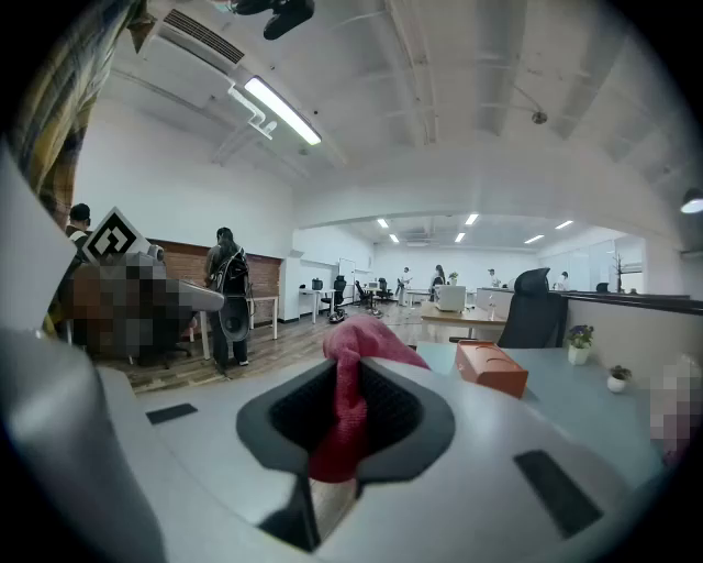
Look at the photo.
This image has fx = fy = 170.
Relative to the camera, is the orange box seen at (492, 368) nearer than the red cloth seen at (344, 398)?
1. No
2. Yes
1.
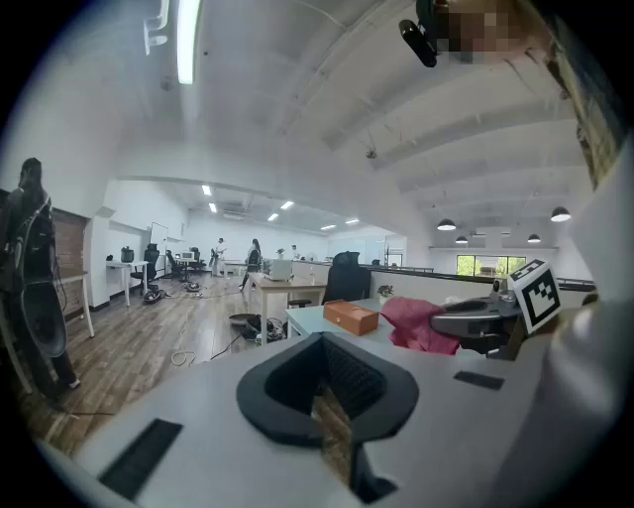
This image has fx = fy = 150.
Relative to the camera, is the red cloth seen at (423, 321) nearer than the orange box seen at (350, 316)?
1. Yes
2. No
1.
